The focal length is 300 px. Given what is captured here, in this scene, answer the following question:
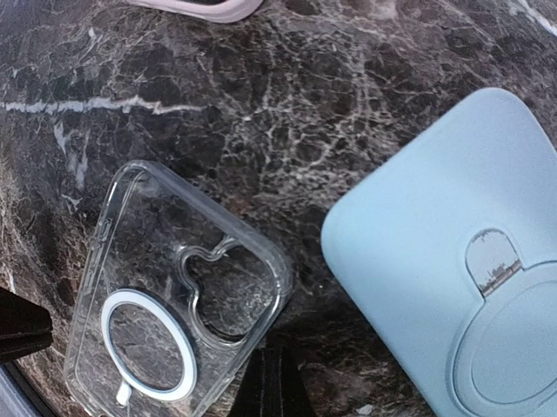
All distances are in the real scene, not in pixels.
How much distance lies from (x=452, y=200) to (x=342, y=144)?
0.036 metres

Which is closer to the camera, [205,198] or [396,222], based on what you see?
[396,222]

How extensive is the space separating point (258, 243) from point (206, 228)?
0.76 inches

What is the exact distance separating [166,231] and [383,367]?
0.091 meters

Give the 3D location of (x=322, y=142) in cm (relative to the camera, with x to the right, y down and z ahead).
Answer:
(1.6, -2.0, 8.8)

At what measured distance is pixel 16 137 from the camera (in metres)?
0.141

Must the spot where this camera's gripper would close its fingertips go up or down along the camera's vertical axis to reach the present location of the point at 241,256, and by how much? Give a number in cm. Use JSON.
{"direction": "up", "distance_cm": 3.6}

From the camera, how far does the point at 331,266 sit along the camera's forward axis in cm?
8.1

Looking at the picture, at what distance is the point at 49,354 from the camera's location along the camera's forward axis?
145mm

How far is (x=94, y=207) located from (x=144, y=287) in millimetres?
43

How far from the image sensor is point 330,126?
87 millimetres

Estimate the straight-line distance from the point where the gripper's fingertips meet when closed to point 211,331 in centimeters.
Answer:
2.5

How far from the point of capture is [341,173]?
87 mm

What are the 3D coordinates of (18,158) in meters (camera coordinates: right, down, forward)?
(-0.159, -0.032, 0.140)

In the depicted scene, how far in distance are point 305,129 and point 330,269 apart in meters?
0.042

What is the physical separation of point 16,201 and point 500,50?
0.829 feet

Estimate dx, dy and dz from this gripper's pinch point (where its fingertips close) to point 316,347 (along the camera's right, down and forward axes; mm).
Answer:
(15, -5, -2)

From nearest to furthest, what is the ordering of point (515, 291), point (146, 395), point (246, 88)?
point (515, 291) → point (246, 88) → point (146, 395)

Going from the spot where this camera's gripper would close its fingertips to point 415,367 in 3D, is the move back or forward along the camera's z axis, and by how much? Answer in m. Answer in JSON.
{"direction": "back", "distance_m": 0.021}

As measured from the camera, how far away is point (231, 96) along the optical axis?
95 mm

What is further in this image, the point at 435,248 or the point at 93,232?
the point at 93,232

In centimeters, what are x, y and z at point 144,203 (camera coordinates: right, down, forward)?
(-4.8, -0.2, 10.8)

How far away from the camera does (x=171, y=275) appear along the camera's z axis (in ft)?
0.349

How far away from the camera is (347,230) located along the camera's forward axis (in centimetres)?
7.7

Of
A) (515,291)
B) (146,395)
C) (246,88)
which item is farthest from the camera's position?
(146,395)

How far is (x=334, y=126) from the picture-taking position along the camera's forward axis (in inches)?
3.40
